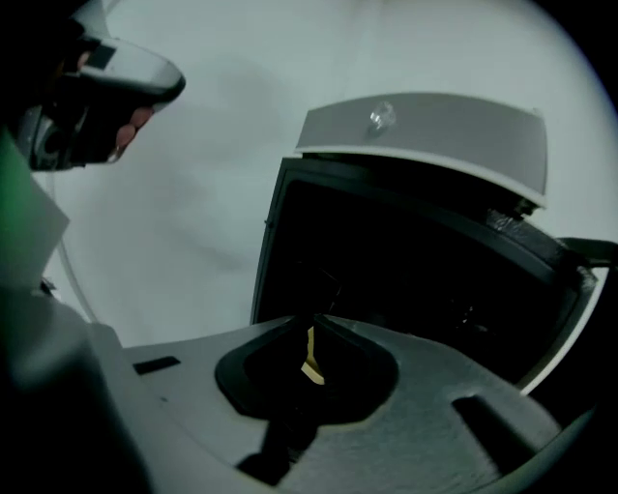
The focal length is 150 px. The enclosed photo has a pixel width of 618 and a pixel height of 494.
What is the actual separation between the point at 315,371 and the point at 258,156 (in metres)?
0.655

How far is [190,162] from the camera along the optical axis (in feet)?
1.117

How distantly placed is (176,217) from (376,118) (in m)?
0.568

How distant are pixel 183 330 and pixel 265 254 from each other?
74.3 cm

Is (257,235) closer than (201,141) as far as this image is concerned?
No

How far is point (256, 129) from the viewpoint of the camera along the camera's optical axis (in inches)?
16.35

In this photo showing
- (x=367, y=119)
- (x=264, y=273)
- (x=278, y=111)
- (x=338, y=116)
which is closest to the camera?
(x=367, y=119)

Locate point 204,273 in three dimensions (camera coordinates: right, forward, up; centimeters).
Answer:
(-43.1, 52.5, -10.9)

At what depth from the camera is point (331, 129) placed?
0.134 metres

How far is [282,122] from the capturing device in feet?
1.489

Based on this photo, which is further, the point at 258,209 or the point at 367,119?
the point at 258,209

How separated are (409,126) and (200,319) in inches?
36.49

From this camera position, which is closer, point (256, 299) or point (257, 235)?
point (256, 299)

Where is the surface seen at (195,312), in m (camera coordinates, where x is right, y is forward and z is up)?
(-0.539, 0.562, -0.316)

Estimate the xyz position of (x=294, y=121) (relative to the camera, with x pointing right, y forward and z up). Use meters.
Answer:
(-0.059, 0.477, 0.505)

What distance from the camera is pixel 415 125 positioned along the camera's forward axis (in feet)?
0.248

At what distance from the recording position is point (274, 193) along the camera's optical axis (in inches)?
9.11

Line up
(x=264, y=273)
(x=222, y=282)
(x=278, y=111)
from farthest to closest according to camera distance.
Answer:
1. (x=222, y=282)
2. (x=278, y=111)
3. (x=264, y=273)

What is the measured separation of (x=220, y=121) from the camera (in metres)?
0.332

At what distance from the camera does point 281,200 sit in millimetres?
217

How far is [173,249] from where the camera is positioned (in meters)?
0.407

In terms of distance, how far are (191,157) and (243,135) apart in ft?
0.611

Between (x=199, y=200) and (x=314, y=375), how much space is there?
583mm
